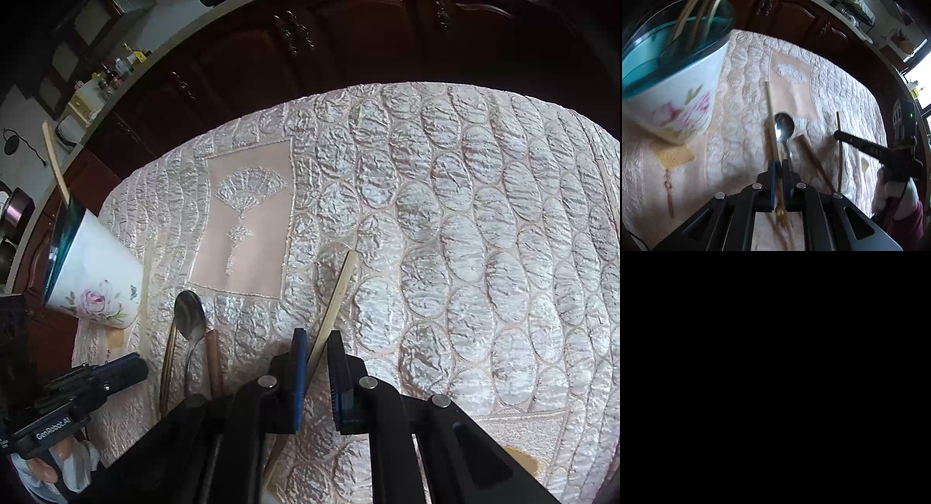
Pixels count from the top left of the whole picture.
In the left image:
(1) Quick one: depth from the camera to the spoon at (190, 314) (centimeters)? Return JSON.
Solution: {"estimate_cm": 16.5}
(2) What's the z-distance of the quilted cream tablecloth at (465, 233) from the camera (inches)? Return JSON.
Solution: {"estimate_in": 5.1}
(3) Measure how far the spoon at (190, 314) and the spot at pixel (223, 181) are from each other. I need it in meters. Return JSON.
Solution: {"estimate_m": 0.128}
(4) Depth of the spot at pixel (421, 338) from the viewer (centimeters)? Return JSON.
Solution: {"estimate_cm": 11.8}
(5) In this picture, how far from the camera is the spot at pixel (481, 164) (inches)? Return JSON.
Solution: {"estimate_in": 4.9}
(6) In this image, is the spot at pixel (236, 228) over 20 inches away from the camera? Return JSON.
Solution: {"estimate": false}
